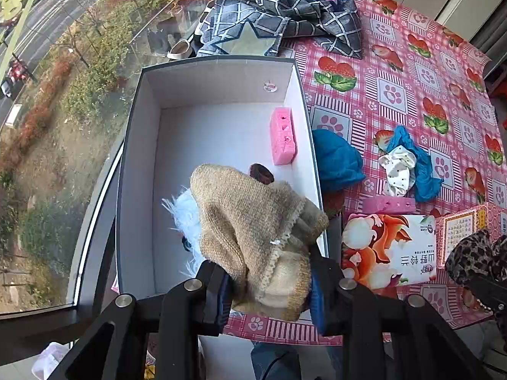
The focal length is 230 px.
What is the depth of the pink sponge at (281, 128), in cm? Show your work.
Real size ~ 8.0 cm
Endpoints: (280, 107), (285, 164)
Size in the image = sqrt((285 - 280)**2 + (164 - 107)**2) = 57 px
Distance = focal length * real size / size in the image = 230 * 8.0 / 57 = 32.3 cm
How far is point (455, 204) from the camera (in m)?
0.34
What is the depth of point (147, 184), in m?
0.28
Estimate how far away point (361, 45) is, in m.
0.44
